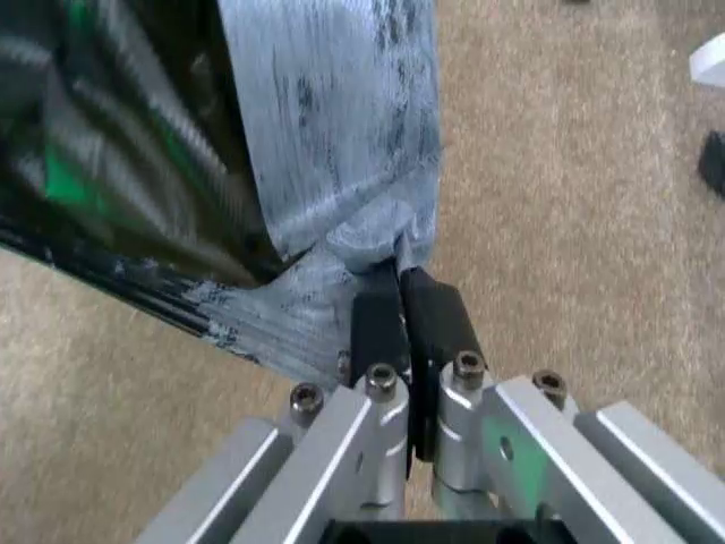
Looking at pixel column 34, row 492 and pixel column 555, row 81, the one further back is pixel column 555, row 81.
The distance from the camera to pixel column 680, row 205 is thirty-six centimetres.
Given pixel column 598, row 116 and pixel column 53, row 416, the farther one from the lens is pixel column 598, row 116.
Pixel column 588, row 364 lies at roughly thirty-two centimetres from the camera.
Pixel column 685, row 428 is at a depth of thirty-one centimetres.
A string stretched from pixel column 34, row 492 to pixel column 588, row 364 would measure forty-five centimetres.
